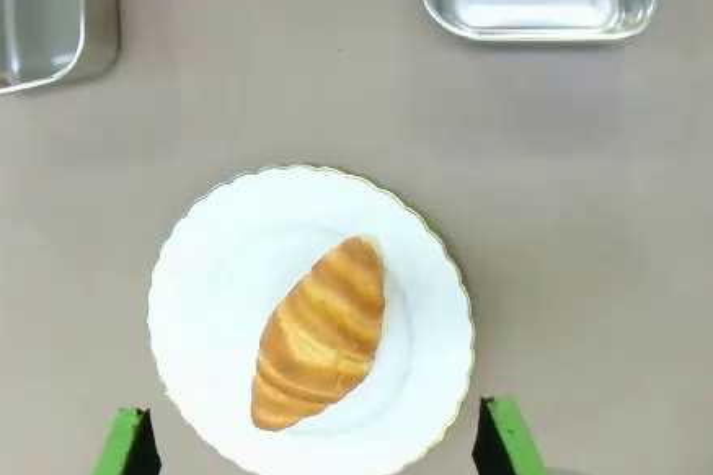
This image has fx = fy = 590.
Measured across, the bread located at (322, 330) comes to 0.069 m.
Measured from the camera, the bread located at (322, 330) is 0.337 m away.
